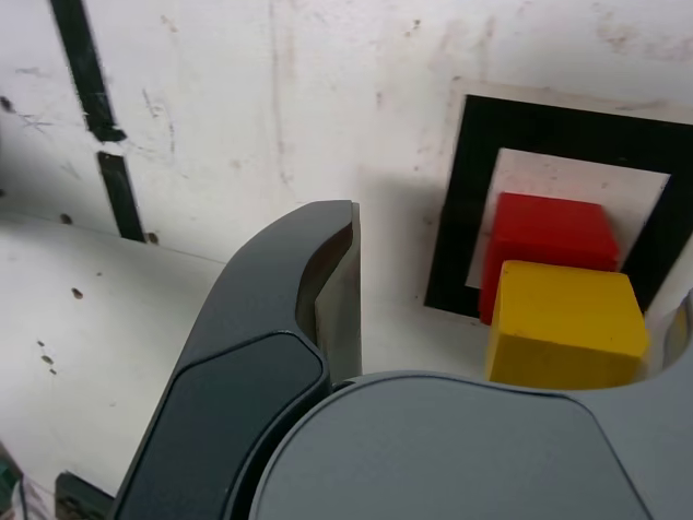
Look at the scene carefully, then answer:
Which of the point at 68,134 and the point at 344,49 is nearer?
the point at 344,49

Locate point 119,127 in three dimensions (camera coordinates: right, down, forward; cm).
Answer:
(-11.6, -6.8, 21.6)

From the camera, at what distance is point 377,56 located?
164 millimetres

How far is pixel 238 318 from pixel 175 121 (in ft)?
0.528

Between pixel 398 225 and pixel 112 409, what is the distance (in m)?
0.341

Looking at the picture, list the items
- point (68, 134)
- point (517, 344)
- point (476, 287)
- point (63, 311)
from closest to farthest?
point (517, 344)
point (476, 287)
point (68, 134)
point (63, 311)

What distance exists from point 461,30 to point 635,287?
0.431 feet

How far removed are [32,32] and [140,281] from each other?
14.6 cm

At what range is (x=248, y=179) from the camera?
21.2 centimetres

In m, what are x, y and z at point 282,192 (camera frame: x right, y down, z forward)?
(-0.032, -0.033, 0.210)

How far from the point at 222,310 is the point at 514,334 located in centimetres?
8.2

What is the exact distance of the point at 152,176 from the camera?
8.98 inches

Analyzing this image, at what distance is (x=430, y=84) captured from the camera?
164 millimetres

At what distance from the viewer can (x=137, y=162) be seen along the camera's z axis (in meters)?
0.225

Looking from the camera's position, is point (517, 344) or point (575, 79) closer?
point (517, 344)

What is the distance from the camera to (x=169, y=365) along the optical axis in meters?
0.322

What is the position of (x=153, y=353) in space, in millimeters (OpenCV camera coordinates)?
(-146, 71, 320)

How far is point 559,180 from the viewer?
170mm

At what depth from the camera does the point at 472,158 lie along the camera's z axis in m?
0.175

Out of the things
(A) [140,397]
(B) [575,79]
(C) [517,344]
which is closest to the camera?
(C) [517,344]

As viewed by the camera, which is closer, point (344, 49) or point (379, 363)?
point (344, 49)

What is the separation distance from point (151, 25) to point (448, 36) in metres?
0.127

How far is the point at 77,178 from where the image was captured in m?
0.244
